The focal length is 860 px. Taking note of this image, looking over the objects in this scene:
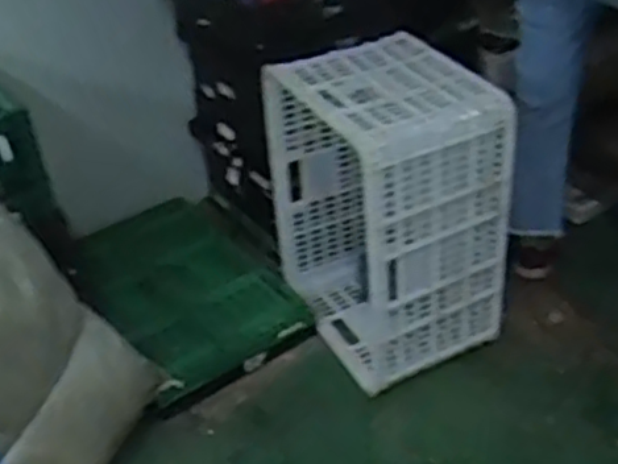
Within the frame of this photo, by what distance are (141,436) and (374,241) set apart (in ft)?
2.12

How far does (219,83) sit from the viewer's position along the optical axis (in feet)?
6.89

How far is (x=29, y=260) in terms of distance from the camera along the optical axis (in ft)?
4.92

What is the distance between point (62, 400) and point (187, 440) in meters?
0.36

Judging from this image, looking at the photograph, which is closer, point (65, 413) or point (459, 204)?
point (65, 413)

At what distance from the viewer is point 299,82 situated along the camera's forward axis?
166.5 cm

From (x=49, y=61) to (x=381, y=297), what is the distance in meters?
1.04

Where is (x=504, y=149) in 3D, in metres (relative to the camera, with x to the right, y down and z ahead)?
(0.384, -0.162, 1.676)

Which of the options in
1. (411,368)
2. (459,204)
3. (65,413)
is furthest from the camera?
(411,368)

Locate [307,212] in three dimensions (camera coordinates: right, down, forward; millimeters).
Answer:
(-3, -46, 2071)

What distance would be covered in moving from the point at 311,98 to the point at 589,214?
1005 mm

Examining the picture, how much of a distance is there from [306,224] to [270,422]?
0.50 metres

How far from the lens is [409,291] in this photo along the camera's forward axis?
5.762ft

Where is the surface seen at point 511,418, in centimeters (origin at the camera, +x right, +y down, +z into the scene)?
(44.4, 40.8, 186.2)

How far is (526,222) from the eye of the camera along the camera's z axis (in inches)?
82.81

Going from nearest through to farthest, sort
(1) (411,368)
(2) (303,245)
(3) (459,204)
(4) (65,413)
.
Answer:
(4) (65,413) < (3) (459,204) < (1) (411,368) < (2) (303,245)

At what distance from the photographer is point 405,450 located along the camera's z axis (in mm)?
1812

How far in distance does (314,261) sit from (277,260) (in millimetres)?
137

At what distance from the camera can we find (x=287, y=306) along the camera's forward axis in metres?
2.00

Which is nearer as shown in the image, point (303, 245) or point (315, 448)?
point (315, 448)

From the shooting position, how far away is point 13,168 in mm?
1568

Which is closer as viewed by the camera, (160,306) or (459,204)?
(459,204)

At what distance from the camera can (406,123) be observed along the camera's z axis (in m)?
1.56
